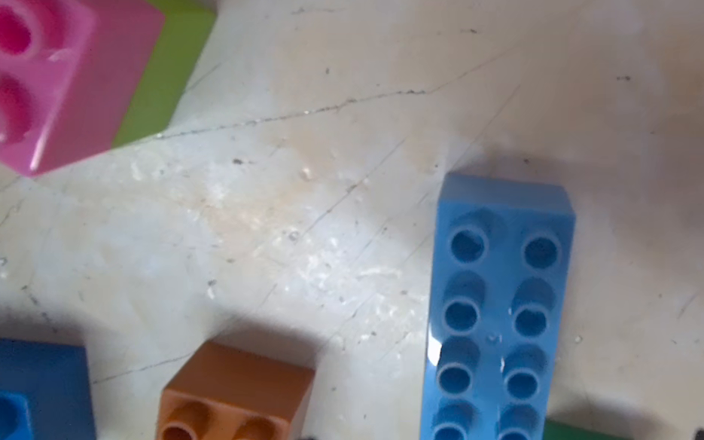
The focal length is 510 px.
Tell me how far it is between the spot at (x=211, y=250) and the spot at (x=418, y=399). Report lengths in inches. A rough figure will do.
3 in
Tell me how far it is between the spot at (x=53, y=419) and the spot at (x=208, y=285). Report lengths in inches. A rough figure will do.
2 in
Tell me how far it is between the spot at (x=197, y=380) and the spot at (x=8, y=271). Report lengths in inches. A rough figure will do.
2 in
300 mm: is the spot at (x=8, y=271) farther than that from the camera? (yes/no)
No
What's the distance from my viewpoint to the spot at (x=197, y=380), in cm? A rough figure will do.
15 cm
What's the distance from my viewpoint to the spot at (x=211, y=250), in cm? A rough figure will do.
15 cm
